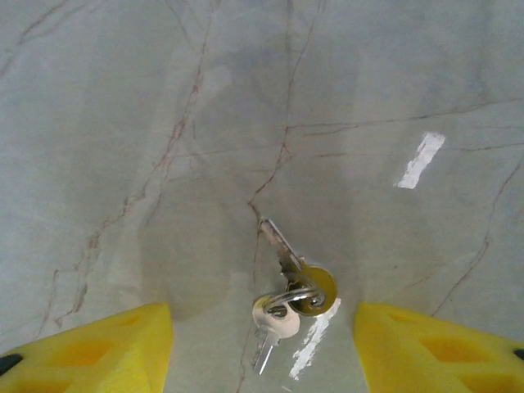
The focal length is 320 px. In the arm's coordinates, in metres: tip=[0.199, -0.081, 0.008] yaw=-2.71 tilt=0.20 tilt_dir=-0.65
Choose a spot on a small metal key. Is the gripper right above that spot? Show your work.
Small metal key: at (279, 327)
Where the gripper would land: (263, 318)
Error right in the image ≈ 0.005 m
Error up in the image ≈ -0.002 m
Image right, in the arm's axes = (cos(yaw), sin(yaw)) = (cos(-2.71), sin(-2.71)) = (-0.908, -0.418)
Image up, in the arm's axes = (-sin(yaw), cos(yaw)) = (0.418, -0.908)
Move = error right × image right + error up × image up = 0.005 × (-0.908, -0.418) + (-0.002) × (0.418, -0.908) = (-0.005, 0.000) m
Target = tip + move = (0.199, -0.081) + (-0.005, 0.000) = (0.194, -0.081) m
Length of the move = √((-0.005)² + 0.000²) = 0.005 m
Lined up (within 0.02 m)? 0.005 < 0.02, so yes
